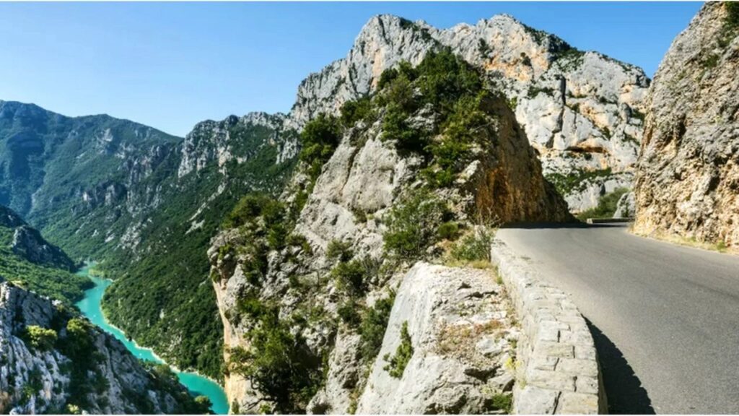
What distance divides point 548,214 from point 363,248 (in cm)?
1870

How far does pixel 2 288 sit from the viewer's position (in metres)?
49.8

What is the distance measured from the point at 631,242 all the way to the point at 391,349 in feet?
41.0

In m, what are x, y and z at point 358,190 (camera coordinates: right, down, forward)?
(-0.68, -1.07, 24.98)

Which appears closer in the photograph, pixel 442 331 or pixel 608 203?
pixel 442 331

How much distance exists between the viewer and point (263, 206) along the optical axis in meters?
34.3

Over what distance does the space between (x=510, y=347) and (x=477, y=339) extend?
604mm

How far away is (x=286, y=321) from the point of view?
21.5 m

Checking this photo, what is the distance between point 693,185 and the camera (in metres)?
15.9

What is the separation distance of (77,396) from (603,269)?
2151 inches

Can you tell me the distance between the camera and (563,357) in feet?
16.3

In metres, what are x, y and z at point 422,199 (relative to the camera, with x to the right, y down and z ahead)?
(2.42, -0.38, 18.84)

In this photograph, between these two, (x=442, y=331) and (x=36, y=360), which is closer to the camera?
(x=442, y=331)

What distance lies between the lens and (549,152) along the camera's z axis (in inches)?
2842

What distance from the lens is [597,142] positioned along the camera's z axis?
6781cm

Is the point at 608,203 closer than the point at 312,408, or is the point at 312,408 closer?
the point at 312,408

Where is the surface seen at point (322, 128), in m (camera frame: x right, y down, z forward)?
(-4.20, -7.08, 36.59)

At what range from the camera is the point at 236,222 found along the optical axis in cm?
3391

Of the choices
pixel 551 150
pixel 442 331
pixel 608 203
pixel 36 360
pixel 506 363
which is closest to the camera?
pixel 506 363

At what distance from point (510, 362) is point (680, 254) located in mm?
9804

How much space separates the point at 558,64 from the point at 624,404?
85470 millimetres

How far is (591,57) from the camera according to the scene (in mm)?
75125

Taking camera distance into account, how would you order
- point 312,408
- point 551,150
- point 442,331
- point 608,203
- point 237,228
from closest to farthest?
point 442,331 → point 312,408 → point 237,228 → point 608,203 → point 551,150
